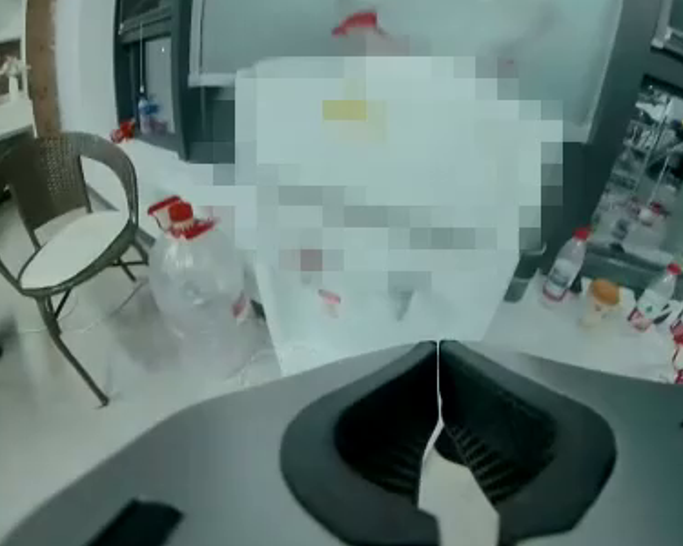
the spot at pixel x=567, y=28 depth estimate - 14.3 inches.
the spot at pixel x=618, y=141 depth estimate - 15.2 inches.
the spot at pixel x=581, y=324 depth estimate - 21.7 inches.
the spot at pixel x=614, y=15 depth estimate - 10.4 inches.
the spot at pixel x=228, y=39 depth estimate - 37.7 inches.
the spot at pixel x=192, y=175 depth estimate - 47.7 inches.
